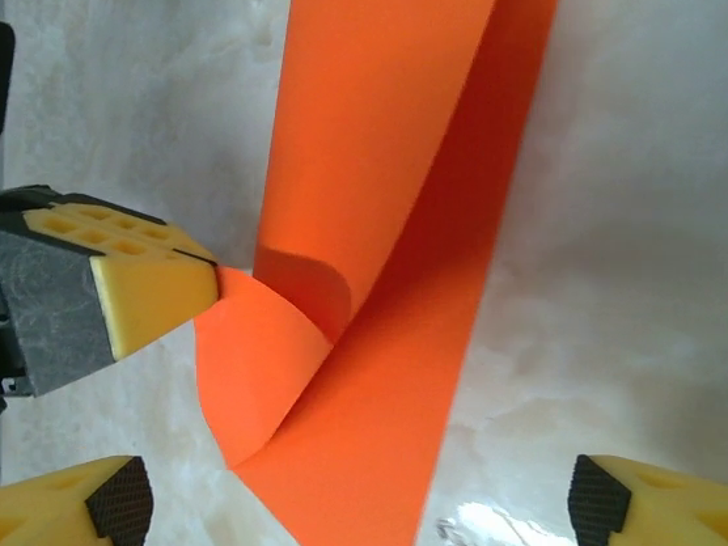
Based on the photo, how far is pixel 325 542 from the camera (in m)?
0.173

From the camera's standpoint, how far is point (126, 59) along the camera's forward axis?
1.033 feet

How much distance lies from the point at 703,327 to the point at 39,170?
1.779 feet

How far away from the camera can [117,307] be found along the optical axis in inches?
6.19

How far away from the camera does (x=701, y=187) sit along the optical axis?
3.81 inches

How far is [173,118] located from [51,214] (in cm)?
10.7

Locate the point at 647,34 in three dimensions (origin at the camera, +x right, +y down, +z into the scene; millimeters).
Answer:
(57, -48, 104)

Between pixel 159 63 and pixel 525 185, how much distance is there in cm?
23.5

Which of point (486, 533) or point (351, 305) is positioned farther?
point (351, 305)

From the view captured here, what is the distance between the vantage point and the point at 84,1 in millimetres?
378

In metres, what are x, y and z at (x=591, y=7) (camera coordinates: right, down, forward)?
(0.049, -0.057, 0.112)

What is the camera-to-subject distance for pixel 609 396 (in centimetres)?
10.8

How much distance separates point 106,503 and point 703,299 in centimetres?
11.0

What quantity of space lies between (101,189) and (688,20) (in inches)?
13.56

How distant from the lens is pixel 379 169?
15.6 cm

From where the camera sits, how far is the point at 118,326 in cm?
15.9

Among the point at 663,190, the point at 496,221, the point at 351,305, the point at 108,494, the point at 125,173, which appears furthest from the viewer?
the point at 125,173

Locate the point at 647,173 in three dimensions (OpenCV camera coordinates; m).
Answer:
(0.057, -0.020, 0.103)

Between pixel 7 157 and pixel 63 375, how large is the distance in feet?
1.855

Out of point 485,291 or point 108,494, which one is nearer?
point 108,494

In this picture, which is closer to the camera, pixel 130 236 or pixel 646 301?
pixel 646 301

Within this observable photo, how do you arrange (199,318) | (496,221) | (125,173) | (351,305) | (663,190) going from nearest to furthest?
1. (663,190)
2. (496,221)
3. (351,305)
4. (199,318)
5. (125,173)

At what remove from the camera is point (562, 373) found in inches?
4.54
